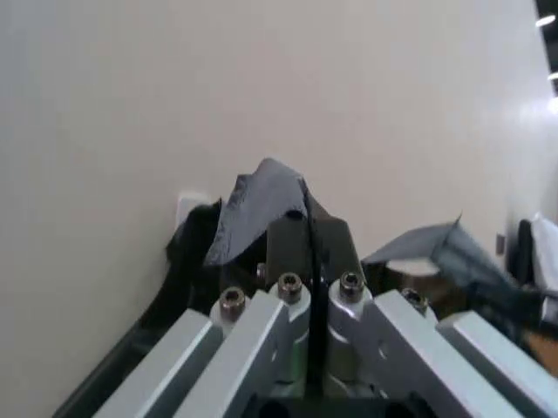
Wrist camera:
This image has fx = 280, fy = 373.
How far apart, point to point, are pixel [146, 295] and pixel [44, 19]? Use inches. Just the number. 10.1
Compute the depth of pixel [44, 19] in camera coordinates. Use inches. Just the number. 11.5
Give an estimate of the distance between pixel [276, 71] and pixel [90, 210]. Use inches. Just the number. 13.1
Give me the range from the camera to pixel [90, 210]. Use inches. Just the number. 12.8
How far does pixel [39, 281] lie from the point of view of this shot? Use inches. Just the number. 11.7
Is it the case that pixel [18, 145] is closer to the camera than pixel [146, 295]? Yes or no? yes
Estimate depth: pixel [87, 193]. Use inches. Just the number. 12.7
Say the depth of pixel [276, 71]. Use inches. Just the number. 19.6
